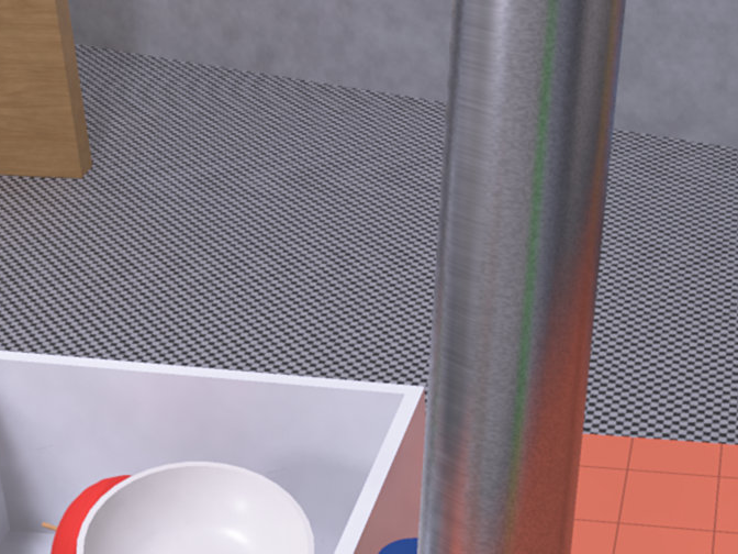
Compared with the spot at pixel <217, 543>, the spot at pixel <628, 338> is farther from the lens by 193 cm.
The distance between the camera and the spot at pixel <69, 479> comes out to 97 cm.
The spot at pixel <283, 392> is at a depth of 90 cm.
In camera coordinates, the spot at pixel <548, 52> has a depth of 47 cm.
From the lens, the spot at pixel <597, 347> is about 275 cm away.
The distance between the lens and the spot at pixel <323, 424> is 91 cm.
